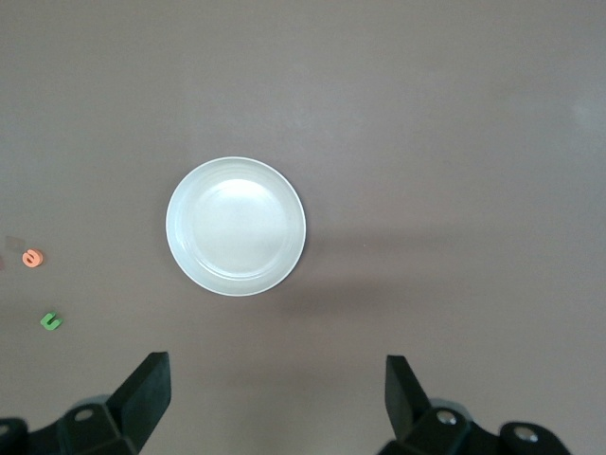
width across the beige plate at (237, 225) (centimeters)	20.0
